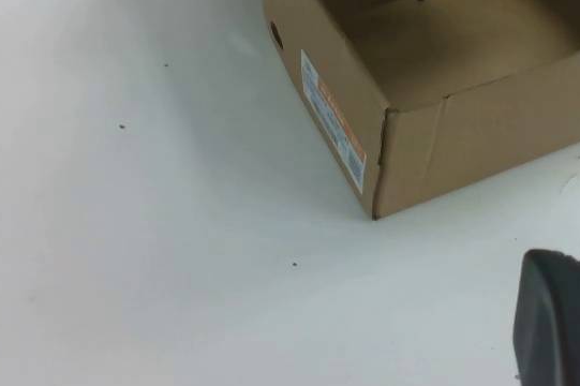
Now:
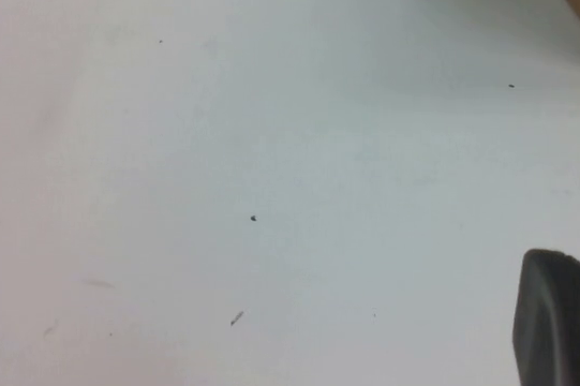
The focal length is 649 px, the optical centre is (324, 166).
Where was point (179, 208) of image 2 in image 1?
out of view
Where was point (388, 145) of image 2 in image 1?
[210, 364]
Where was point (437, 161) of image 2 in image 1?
[250, 368]
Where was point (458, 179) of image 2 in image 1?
[268, 383]
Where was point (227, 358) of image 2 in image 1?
out of view
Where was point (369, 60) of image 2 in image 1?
[176, 265]
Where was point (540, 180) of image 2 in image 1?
[326, 362]
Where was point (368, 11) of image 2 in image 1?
[162, 198]
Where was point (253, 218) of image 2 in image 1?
out of view
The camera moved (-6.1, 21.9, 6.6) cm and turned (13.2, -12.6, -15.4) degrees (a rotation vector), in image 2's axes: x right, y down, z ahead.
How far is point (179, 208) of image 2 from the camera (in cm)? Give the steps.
In image 1: out of view, so can't triangulate
Depth by eye ≈ 29.0 cm
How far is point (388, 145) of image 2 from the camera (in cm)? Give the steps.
In image 1: (210, 364)
Lens distortion: small
With the camera's turn undone = (210, 364) rotated by (-13.2, 12.6, 15.4) degrees = (276, 512)
Shift in y = 512 - 145 = 367 px
Pixels from centre = 512 - 166 = 346 px
Depth = (focal length * move down - pixels from centre * move ahead) / shift = (649 * 21.9 - 346 * 6.6) / 367 = (14213.1 - 2283.6) / 367 = 11929.5 / 367 = 32.5 cm
